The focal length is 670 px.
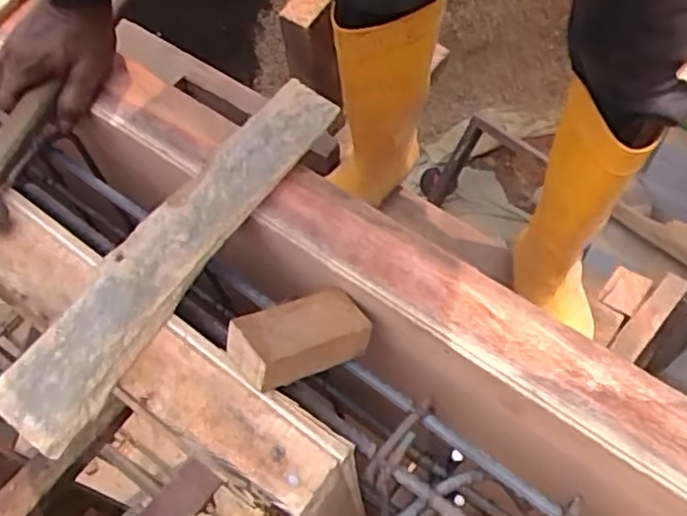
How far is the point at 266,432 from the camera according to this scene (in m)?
0.465

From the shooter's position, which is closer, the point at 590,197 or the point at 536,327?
the point at 536,327

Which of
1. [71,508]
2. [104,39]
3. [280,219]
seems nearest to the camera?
[280,219]

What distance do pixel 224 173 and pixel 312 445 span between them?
0.235m

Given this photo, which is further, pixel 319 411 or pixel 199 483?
pixel 319 411

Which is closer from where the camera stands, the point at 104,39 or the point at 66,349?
the point at 66,349

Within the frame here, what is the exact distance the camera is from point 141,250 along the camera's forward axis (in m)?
0.525

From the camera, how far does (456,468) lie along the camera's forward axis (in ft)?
2.115

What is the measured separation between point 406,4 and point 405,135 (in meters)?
0.244

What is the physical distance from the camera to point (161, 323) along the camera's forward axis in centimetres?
50.8

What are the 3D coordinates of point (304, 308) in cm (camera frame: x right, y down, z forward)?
(-3.0, 3.9, 50.8)

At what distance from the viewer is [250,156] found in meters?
0.566

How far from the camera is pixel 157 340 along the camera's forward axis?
0.505 metres

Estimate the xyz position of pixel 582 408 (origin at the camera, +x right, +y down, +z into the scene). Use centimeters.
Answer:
(16.7, 10.6, 45.8)

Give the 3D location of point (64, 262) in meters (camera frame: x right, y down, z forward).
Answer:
(-0.224, 0.004, 0.538)

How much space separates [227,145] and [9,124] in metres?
0.195

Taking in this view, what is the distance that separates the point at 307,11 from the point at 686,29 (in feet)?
1.604

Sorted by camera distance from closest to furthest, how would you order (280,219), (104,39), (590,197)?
(280,219)
(104,39)
(590,197)

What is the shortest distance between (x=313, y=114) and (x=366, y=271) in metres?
0.154

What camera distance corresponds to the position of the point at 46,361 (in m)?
0.483

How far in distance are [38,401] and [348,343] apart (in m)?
0.228

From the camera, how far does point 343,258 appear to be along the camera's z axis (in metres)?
0.530

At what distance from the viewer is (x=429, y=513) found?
46.9cm
